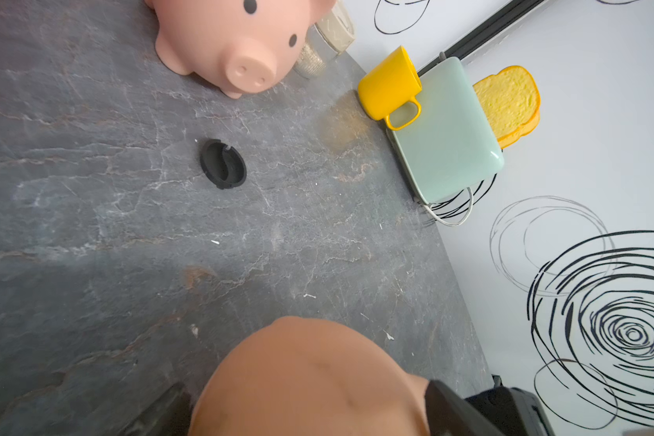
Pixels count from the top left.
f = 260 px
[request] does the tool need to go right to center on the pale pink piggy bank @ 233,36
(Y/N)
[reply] N
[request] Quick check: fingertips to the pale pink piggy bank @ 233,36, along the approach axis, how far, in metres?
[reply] Roughly 0.129 metres.
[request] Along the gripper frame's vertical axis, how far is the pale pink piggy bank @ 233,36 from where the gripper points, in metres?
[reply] Up by 0.117 metres.
